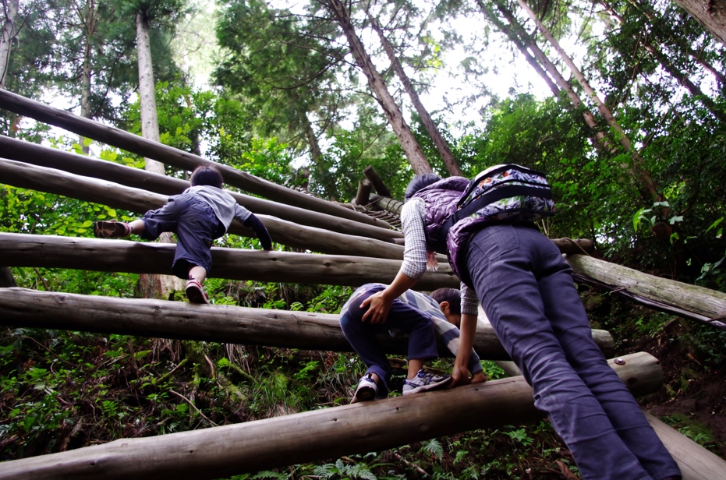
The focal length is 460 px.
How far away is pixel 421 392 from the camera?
2559mm

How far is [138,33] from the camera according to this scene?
12439 mm

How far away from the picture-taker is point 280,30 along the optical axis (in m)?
11.4

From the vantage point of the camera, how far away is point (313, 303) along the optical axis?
237 inches

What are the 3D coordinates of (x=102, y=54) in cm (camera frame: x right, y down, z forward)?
(-856, -612, 1534)

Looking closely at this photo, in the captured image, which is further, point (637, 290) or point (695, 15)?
point (695, 15)

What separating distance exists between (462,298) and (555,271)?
57 cm

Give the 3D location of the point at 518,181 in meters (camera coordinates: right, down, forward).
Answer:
(0.73, -0.27, 2.15)

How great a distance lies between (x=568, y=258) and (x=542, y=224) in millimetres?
3219

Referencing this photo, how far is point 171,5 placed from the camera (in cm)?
1294

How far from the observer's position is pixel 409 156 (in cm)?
880

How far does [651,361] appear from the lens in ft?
10.2

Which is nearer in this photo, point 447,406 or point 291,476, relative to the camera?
point 447,406

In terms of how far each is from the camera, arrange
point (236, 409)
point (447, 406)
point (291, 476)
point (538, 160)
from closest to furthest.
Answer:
point (447, 406) < point (291, 476) < point (236, 409) < point (538, 160)

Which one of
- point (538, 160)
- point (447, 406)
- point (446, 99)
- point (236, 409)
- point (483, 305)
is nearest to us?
point (483, 305)

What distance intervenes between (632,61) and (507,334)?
352 inches

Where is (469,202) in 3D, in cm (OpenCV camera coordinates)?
(52, -18, 224)

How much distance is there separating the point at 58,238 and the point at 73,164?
69.3 inches

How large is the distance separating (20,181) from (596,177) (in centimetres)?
746

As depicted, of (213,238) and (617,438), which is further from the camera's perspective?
(213,238)

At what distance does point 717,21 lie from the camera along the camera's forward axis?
17.0 ft

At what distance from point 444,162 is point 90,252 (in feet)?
24.4

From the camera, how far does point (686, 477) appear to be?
8.03ft
